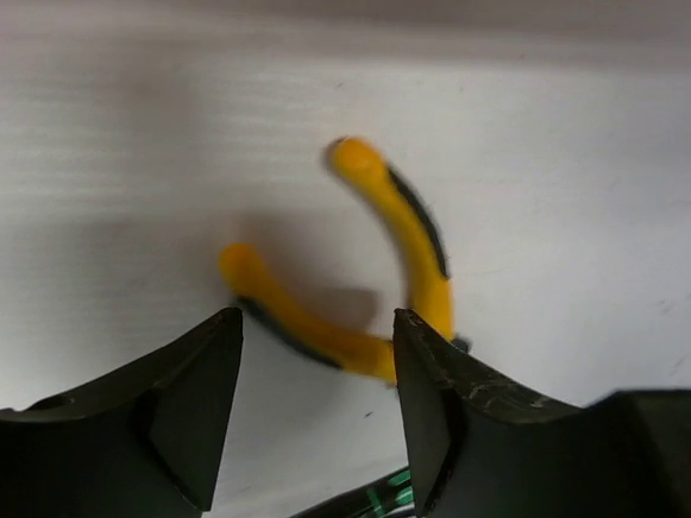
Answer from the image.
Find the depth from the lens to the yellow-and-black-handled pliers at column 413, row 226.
5.6 inches.

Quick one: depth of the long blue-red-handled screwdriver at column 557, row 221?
I can't tell, because I don't see any long blue-red-handled screwdriver.

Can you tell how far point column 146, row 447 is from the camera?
2.9 inches.

